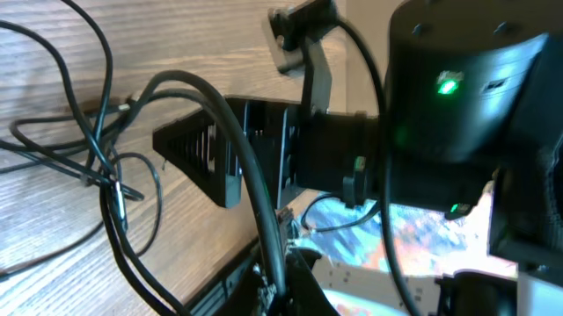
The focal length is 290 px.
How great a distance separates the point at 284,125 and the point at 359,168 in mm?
52

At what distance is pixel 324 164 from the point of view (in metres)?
0.179

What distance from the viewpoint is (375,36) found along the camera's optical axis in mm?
832

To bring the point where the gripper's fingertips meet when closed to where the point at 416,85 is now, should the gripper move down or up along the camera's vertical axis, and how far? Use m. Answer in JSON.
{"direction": "up", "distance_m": 0.064}

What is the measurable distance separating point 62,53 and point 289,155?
257mm

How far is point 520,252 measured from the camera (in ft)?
0.453

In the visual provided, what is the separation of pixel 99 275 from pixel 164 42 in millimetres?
294

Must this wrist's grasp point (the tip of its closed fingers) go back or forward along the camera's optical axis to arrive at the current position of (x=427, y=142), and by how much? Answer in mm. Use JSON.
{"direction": "forward", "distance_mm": 40}

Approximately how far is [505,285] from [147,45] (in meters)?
0.497

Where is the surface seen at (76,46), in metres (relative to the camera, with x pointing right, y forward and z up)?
(-0.205, 0.281, 0.111)

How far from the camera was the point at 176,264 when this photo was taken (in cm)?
43.2

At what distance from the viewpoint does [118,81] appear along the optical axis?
0.320 meters

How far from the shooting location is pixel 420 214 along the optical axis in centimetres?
97.1

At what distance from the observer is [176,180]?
409 mm

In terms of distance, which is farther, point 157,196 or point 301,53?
point 157,196

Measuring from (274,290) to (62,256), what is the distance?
0.330 meters

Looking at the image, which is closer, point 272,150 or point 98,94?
point 272,150

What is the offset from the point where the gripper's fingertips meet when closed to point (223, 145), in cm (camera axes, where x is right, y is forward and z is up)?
(-3.4, 7.2, 4.2)

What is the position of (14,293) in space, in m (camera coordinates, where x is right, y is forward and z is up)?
(-0.254, 0.269, -0.128)

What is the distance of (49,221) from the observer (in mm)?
284

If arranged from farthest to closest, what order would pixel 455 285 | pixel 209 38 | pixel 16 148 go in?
pixel 209 38, pixel 455 285, pixel 16 148

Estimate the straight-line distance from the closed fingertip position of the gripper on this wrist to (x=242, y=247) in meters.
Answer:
0.500

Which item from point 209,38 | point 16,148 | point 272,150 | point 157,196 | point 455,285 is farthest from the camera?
point 209,38

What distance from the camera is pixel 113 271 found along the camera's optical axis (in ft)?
1.145

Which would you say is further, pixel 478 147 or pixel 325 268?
pixel 325 268

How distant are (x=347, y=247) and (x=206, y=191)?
112.3 centimetres

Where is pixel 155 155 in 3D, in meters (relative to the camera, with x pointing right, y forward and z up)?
(-0.167, 0.374, 0.004)
